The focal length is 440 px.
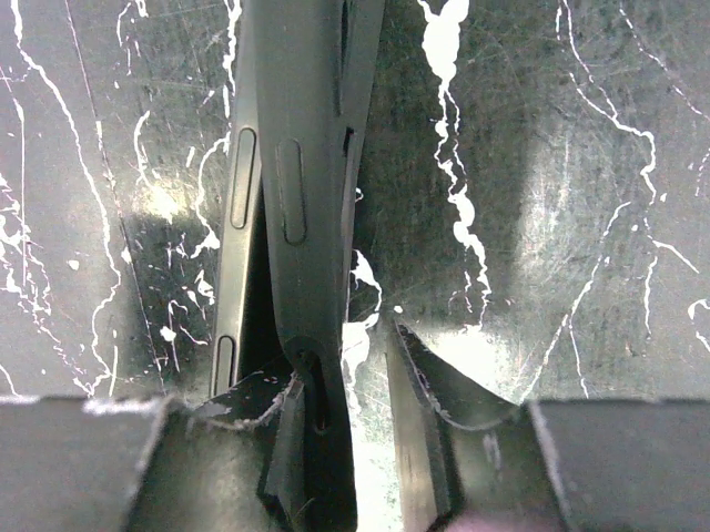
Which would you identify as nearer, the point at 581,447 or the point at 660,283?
the point at 581,447

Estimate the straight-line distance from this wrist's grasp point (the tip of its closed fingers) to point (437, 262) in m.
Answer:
0.037

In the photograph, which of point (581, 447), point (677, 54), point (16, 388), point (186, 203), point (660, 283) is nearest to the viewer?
point (581, 447)

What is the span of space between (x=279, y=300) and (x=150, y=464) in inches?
2.37

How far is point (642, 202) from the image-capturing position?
133mm

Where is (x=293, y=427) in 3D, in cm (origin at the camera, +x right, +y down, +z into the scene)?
(-1.3, 3.0, 8.4)

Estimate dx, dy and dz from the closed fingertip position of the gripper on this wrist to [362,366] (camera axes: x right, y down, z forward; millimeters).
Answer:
(3, 18, 21)

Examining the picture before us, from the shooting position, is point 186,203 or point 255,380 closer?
point 255,380

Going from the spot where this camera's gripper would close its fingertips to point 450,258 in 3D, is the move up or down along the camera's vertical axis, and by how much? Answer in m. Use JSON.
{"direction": "up", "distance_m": 0.023}

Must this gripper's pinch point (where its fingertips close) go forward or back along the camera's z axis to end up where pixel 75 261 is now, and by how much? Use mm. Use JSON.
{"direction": "forward", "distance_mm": 31}

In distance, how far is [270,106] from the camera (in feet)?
0.272

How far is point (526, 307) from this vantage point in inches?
5.92

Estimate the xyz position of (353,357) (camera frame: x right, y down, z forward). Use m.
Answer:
(-0.002, 0.034, 0.170)

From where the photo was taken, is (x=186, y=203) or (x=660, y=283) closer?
(x=660, y=283)

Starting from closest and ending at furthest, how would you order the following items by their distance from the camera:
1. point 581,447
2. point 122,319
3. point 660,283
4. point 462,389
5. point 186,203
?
point 581,447, point 462,389, point 660,283, point 186,203, point 122,319

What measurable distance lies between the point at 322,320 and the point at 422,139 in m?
0.074

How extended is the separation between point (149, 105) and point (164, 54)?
1.8 cm

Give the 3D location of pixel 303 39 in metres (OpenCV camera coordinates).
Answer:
(-0.010, -0.042, 0.078)

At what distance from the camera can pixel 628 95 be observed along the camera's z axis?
4.89 inches

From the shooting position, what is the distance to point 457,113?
13.4 cm

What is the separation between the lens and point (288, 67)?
0.263 feet

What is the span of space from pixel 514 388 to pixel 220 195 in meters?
0.130

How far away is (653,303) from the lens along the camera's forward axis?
0.142 m

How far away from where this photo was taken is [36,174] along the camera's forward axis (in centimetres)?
17.0

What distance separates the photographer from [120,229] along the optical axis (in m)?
0.171

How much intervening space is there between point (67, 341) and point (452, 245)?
176 millimetres

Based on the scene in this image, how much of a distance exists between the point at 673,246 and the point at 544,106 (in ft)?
0.198
